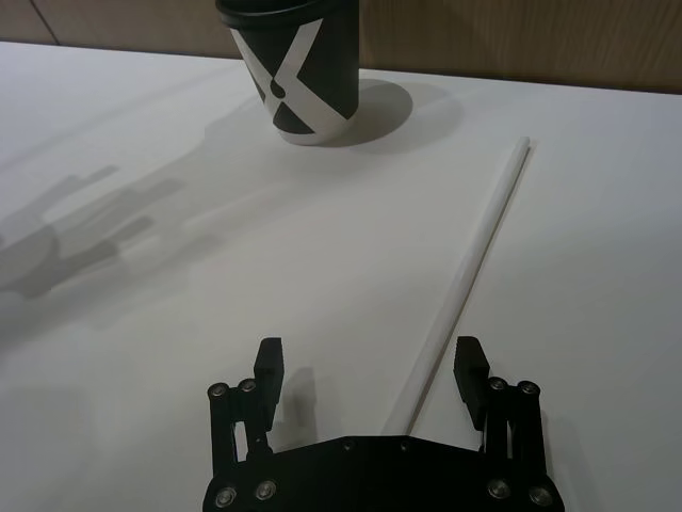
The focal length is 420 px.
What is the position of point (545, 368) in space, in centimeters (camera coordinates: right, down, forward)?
(8.7, 4.8, 18.0)

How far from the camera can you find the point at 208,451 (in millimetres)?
175

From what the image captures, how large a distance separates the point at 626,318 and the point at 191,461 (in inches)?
7.92

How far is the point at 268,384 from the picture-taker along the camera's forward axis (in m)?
0.15

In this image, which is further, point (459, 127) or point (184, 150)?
point (184, 150)

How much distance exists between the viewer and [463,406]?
17.3cm

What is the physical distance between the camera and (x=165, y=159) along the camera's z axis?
1.050ft

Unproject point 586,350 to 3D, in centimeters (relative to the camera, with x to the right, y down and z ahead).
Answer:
(10.7, 4.1, 18.2)

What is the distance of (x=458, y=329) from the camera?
197 millimetres

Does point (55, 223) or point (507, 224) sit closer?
point (507, 224)

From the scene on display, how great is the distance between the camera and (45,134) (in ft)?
1.23

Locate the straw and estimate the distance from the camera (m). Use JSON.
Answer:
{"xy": [469, 267], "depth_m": 0.218}

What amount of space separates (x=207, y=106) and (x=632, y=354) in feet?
1.16

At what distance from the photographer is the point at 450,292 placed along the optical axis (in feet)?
0.69

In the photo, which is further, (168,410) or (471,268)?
(471,268)

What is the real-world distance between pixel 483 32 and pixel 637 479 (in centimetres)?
29.0

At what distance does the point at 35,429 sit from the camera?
19.2 centimetres

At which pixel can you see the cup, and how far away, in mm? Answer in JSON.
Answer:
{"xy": [298, 76], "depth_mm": 254}

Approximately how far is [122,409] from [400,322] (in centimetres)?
13.6
